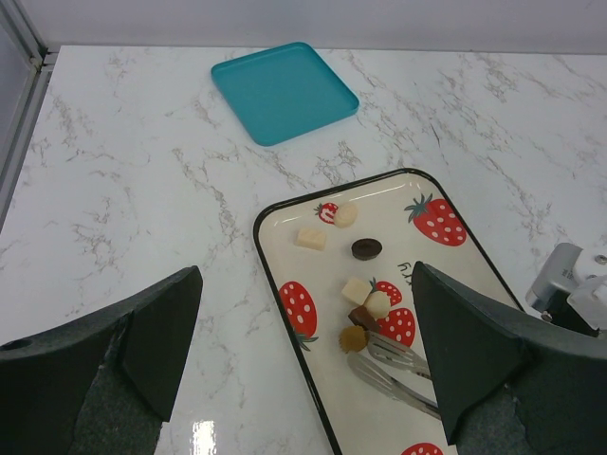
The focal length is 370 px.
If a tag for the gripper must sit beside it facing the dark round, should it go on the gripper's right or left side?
Right.
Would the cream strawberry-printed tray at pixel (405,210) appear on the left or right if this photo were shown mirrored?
Left.
